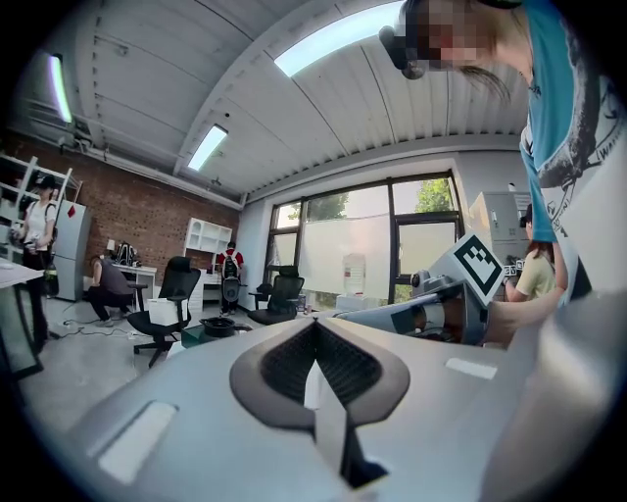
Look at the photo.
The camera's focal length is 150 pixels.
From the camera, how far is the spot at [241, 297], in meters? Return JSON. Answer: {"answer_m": 3.140}
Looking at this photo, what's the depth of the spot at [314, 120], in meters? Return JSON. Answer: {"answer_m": 1.501}
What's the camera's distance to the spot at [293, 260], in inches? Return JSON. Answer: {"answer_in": 114.8}
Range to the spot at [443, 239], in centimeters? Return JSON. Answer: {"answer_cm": 159.2}
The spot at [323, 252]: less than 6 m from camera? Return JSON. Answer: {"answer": true}
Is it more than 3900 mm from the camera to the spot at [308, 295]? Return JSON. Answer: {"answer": false}
